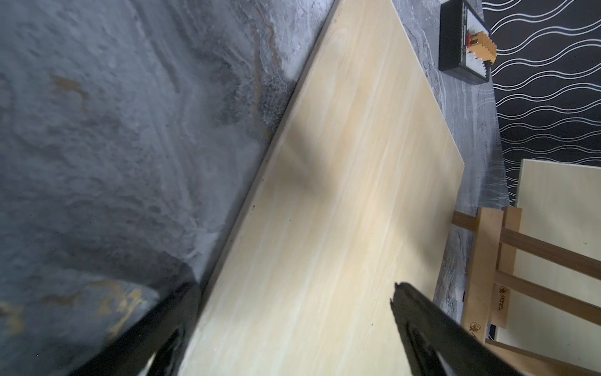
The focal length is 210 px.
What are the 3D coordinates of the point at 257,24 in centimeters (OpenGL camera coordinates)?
(-1.9, 7.2, -10.4)

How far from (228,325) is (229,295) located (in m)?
0.01

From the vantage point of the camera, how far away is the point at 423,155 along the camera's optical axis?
0.718 feet

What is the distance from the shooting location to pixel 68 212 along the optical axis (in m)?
0.07

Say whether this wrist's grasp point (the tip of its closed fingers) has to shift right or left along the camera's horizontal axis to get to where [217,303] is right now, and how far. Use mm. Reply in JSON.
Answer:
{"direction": "left", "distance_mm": 37}

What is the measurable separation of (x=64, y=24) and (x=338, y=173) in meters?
0.13

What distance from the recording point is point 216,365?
10.0 centimetres

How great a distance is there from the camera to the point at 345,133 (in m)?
0.14

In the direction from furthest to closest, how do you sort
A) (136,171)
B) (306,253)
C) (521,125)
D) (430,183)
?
(521,125) → (430,183) → (306,253) → (136,171)

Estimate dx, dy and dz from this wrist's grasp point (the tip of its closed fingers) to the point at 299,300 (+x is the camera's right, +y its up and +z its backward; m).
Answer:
(0.002, -0.019, -0.033)

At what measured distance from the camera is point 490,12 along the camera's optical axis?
0.35 metres

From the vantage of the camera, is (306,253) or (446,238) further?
(446,238)

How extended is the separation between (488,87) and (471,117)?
0.12 m

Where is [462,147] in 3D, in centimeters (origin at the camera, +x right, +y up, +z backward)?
(24.7, 4.4, -31.3)

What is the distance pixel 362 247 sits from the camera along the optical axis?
0.16 m

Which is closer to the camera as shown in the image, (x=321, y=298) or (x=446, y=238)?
(x=321, y=298)

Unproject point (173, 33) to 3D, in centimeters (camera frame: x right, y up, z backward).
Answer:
(-4.8, 5.3, -8.2)

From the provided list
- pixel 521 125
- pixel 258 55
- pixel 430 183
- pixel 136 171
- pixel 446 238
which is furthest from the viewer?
pixel 521 125

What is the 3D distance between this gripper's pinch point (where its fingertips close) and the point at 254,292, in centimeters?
2.7

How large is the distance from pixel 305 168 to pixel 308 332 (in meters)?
0.10

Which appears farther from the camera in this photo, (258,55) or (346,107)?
(346,107)

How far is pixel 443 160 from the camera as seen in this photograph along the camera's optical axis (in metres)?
0.25

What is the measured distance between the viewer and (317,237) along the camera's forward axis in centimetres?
13.4

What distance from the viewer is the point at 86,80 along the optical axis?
0.07m

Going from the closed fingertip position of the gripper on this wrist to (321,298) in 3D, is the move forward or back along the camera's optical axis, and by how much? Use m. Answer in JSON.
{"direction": "forward", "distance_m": 0.044}

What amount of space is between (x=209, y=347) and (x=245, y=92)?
114 mm

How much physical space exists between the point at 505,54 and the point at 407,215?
1.362ft
